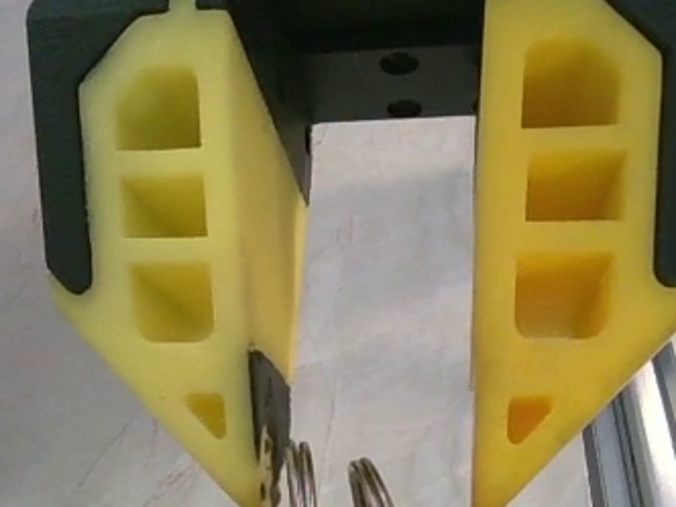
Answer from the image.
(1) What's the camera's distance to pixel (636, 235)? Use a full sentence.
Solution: In this image, the depth of pixel (636, 235) is roughly 9.1 cm.
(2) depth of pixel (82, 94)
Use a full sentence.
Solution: The depth at pixel (82, 94) is 9.9 cm.
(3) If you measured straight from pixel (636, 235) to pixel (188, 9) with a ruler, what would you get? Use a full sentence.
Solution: The direct distance between pixel (636, 235) and pixel (188, 9) works out to 5.9 cm.
